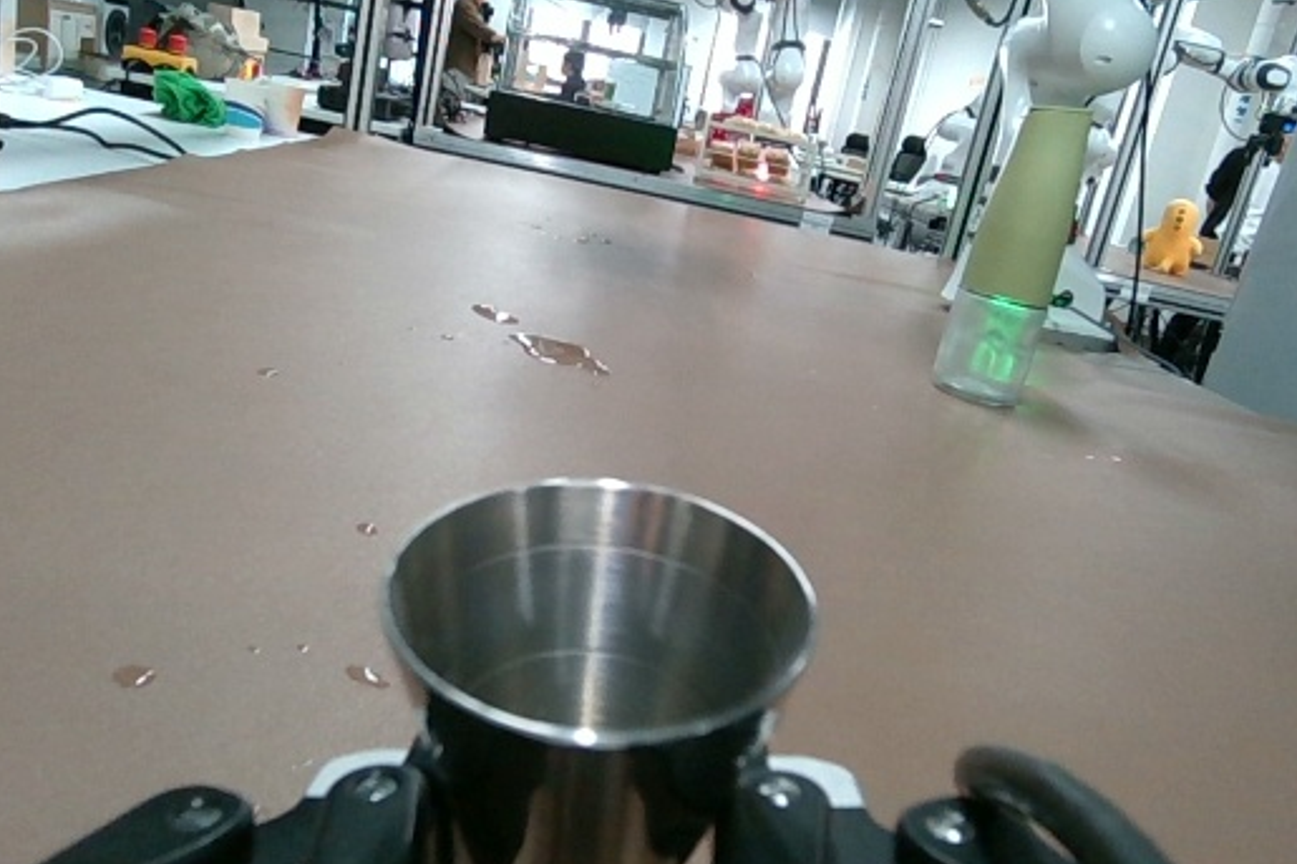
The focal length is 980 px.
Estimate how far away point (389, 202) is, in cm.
112.8
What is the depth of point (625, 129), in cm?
253.7
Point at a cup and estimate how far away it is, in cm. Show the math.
Pixel: (600, 636)
Edges: (554, 482), (684, 861)
Span in the image = √((684 − 554)² + (861 − 482)²) = 401 px
Physical span ≈ 5.4 cm
Depth = focal length × physical span ÷ span in the image = 980 × 5.4 ÷ 401 = 13.2 cm
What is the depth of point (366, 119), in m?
1.80
